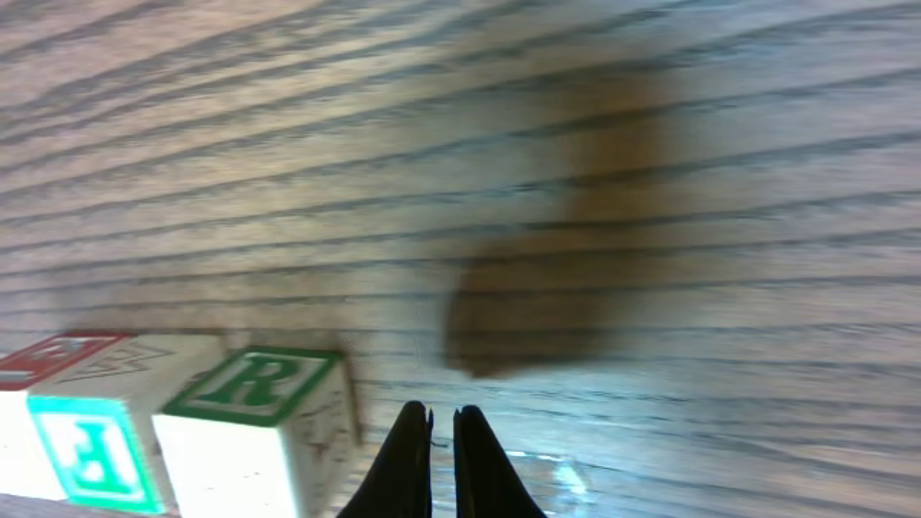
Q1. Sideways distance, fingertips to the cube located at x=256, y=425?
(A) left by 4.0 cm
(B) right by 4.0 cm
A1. (A) left by 4.0 cm

